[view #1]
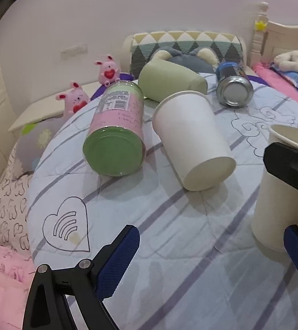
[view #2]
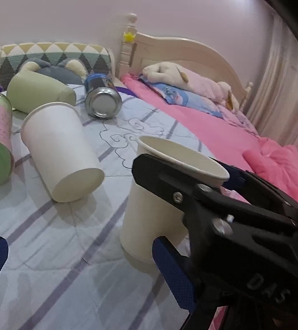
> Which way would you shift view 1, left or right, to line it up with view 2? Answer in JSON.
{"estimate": "left"}
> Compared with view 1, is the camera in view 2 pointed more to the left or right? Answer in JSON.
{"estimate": "right"}
